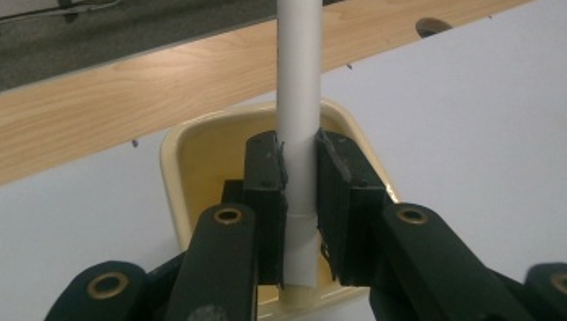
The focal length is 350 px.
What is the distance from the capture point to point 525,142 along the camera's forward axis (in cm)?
31.7

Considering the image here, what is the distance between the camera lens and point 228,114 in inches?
5.71

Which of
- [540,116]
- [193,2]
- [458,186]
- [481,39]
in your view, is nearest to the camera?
[458,186]

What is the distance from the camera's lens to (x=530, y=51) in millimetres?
386

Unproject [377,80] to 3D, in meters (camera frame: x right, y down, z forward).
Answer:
(0.084, -0.073, 0.326)

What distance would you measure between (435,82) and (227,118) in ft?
0.85

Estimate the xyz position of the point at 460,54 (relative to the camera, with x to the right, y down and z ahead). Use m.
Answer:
(0.177, -0.106, 0.364)

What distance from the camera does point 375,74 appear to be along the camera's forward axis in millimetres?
330

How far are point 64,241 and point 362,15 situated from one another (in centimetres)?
37.0

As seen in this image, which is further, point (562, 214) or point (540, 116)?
point (540, 116)

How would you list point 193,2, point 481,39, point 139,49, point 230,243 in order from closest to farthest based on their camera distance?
1. point 230,243
2. point 481,39
3. point 139,49
4. point 193,2

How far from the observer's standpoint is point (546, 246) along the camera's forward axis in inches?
10.52

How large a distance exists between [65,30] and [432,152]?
135.3 centimetres

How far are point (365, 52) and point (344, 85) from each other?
8.0 centimetres

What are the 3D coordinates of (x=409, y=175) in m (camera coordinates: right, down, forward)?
(0.097, 0.011, 0.280)

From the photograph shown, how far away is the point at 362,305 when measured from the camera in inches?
8.81

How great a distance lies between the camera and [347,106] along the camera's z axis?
1.000 ft

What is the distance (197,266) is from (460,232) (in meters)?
0.25

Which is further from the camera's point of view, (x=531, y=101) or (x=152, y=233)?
(x=531, y=101)

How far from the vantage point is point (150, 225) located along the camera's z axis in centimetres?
22.6

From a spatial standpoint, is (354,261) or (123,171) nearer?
(354,261)

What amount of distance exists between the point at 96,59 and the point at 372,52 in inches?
42.65

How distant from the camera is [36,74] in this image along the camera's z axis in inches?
42.57
